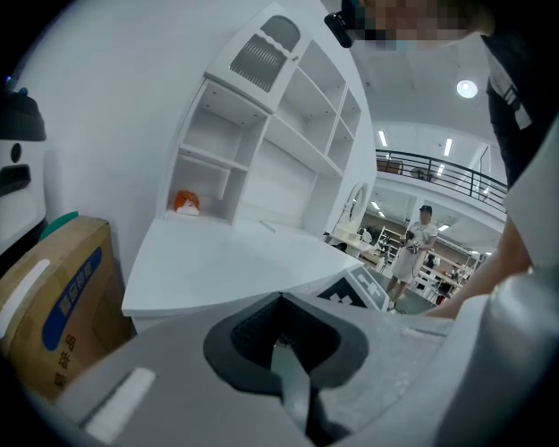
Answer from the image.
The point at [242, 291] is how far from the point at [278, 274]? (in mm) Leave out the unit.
121

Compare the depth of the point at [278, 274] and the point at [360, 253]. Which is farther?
point at [360, 253]

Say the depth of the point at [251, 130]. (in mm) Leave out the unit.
537

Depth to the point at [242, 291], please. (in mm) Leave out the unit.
222

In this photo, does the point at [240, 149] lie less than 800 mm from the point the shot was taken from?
Yes.

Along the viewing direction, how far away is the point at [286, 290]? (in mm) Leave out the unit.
275

